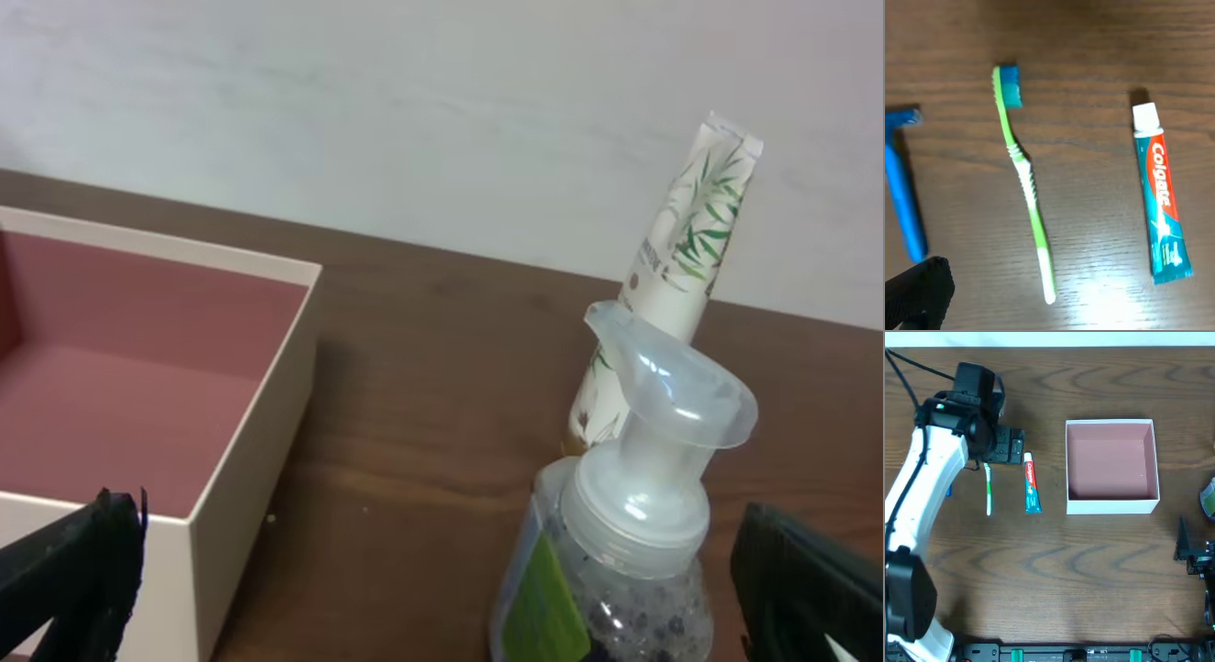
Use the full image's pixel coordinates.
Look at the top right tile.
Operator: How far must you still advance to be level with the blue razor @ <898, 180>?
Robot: 11 cm
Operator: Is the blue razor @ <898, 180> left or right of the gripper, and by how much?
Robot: 13 cm left
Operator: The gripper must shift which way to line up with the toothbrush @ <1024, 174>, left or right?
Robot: Left
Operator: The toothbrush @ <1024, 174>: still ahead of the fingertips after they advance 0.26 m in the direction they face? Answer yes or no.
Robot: No
